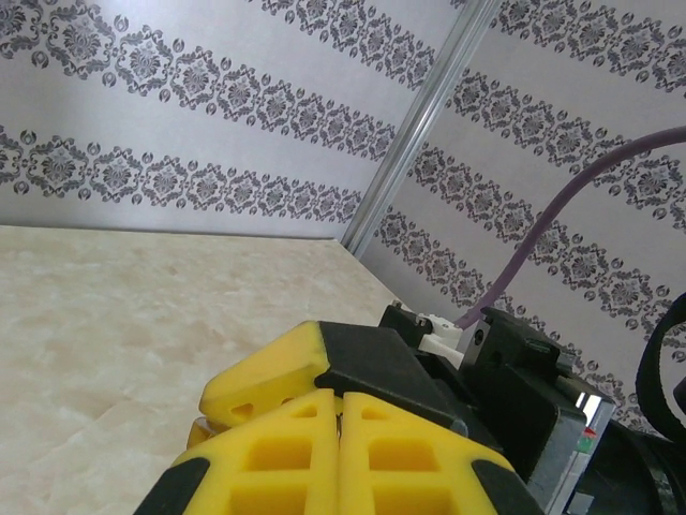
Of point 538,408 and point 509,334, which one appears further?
point 509,334

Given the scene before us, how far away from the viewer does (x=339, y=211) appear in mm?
789

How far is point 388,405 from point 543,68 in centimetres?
68.8

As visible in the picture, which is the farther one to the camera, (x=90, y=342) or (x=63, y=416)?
(x=90, y=342)

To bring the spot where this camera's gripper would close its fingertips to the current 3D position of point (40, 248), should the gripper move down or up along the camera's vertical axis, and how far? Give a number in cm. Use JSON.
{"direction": "up", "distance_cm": 4.7}

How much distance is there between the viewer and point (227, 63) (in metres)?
0.50

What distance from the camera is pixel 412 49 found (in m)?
0.66

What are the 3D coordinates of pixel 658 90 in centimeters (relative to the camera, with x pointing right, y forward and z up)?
(40.9, 52.9, 21.6)

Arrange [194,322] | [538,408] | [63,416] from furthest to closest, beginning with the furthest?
[194,322], [63,416], [538,408]

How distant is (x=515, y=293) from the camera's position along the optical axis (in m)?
0.65

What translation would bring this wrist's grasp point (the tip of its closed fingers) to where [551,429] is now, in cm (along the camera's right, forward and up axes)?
(5.1, 0.6, -0.6)

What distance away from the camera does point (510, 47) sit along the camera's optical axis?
0.65 meters

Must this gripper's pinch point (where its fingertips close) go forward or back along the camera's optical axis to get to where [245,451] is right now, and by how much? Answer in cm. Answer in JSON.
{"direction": "back", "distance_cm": 2.5}

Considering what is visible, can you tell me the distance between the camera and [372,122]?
0.70 meters

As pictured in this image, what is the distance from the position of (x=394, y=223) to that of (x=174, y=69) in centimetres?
46.7

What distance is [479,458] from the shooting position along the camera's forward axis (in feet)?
0.21

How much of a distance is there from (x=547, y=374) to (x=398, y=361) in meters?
0.04

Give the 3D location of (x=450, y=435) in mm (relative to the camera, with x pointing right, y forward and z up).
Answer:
(20, 72, -30)

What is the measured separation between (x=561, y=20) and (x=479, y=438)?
69.4 centimetres

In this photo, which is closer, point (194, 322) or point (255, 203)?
point (194, 322)

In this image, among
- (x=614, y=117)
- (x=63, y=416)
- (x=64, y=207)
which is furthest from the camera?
(x=614, y=117)

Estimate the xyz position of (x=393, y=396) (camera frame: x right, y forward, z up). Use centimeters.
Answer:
(1.4, 10.0, -3.2)

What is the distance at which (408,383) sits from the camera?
0.358ft

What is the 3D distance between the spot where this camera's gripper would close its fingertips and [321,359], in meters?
0.02

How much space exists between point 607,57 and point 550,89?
76mm

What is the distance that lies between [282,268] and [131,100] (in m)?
0.29

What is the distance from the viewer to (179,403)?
1.158ft
